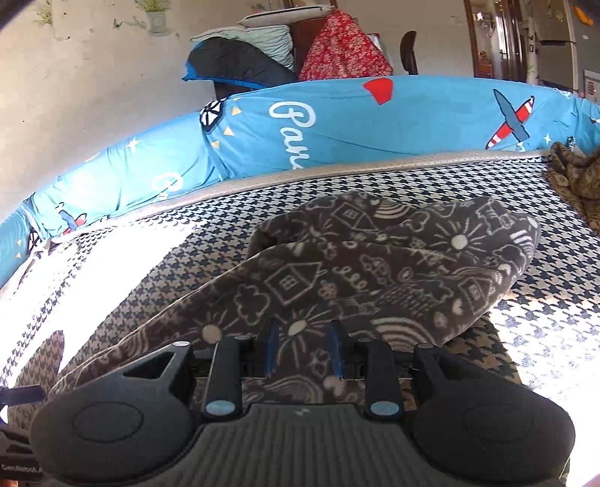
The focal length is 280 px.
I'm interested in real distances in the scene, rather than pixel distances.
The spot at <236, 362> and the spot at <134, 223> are 0.571 m apart.
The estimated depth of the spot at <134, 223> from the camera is 0.521 m.
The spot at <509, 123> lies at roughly 0.417 m from the camera.
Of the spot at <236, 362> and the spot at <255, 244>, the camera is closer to the spot at <236, 362>.
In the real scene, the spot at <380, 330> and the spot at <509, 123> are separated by 0.572 m, point to point.
